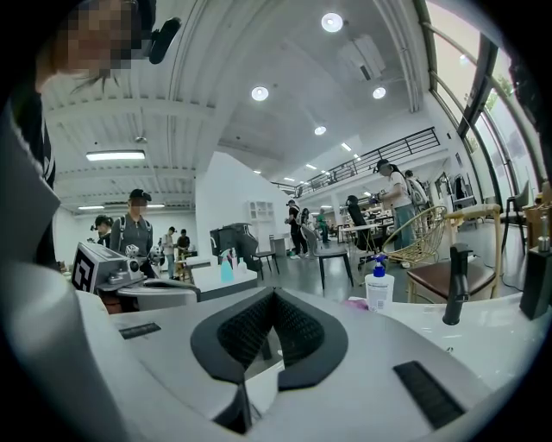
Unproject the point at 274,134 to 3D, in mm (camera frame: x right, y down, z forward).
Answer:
(-92, -4103, 5603)

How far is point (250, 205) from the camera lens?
3764 millimetres

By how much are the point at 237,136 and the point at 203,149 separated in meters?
4.30

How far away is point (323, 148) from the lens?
6.16 metres

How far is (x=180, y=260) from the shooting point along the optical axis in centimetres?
253.7

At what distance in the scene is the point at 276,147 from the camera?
21.579 ft

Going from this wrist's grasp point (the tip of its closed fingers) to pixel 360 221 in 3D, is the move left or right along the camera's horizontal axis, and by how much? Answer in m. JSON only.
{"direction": "right", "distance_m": 1.158}

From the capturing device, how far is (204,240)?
2504 millimetres

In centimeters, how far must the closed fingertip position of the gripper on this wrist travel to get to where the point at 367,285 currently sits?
32.8

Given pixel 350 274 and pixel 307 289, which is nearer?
pixel 350 274

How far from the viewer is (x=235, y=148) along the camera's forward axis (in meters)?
6.12

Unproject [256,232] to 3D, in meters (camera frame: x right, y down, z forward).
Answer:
(-0.572, 0.389, 3.650)

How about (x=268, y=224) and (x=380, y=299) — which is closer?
(x=380, y=299)

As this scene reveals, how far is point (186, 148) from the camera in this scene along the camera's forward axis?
2.03m

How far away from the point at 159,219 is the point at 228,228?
3416 millimetres

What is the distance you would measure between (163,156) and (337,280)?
381.5cm

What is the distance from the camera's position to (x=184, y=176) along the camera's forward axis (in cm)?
267.0

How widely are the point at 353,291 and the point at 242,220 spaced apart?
297.8 centimetres

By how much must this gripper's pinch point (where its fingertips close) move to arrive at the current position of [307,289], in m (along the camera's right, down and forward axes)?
(0.393, 0.830, 1.371)

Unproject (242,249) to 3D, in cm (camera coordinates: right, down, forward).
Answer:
(-62.6, 55.6, 231.8)

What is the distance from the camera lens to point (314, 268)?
7.443ft

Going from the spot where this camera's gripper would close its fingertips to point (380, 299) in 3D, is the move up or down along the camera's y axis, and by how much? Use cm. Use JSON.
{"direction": "down", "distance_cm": 15.2}

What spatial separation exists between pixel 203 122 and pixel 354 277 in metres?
3.18

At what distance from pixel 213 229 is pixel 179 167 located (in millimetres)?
1701

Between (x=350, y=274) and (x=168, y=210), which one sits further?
(x=168, y=210)

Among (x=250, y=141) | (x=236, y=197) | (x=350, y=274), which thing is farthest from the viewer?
(x=250, y=141)

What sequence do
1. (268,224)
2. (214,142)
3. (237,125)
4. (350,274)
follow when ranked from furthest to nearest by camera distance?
(237,125), (268,224), (214,142), (350,274)
